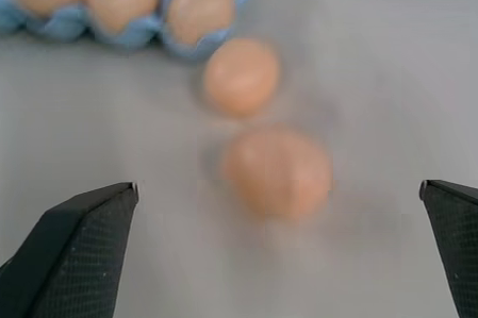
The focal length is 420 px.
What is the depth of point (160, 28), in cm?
25.3
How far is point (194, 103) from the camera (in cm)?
24.2
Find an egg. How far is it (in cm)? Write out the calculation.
Location: (276, 167)
Endpoints: (223, 164), (332, 178)
Apparent size = √((332 - 223)² + (178 - 164)²) = 110 px
True size ≈ 4.6 cm
Distance from the camera = focal length × true size / apparent size = 420 × 4.6 / 110 = 17.6 cm
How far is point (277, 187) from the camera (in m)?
0.168
